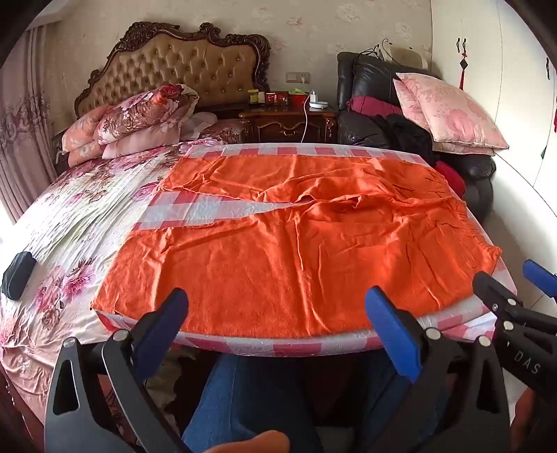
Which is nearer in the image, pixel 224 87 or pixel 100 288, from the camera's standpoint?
pixel 100 288

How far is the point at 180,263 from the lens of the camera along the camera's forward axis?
31.0 cm

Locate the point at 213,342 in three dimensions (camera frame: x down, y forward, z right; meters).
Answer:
(0.138, 0.231, -0.078)

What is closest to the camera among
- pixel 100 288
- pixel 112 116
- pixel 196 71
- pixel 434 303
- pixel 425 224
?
pixel 434 303

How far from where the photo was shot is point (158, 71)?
3.804 feet

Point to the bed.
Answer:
(70, 209)

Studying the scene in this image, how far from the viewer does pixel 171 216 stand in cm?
40.3

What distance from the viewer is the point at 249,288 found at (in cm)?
27.7

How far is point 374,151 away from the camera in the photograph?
61.6 cm

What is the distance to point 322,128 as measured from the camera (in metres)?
1.145

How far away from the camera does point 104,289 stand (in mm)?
271

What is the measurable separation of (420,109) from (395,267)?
3.248ft

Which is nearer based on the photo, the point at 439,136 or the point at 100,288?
the point at 100,288

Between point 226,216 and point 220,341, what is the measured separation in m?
0.230

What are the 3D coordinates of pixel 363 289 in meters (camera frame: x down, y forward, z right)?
(0.079, 0.265, 0.115)

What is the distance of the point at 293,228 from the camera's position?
0.347 metres

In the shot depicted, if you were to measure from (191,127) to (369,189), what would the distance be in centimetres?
122.0

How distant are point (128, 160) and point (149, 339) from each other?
1367 millimetres

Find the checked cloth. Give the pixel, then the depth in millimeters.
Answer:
(216, 211), 406 millimeters
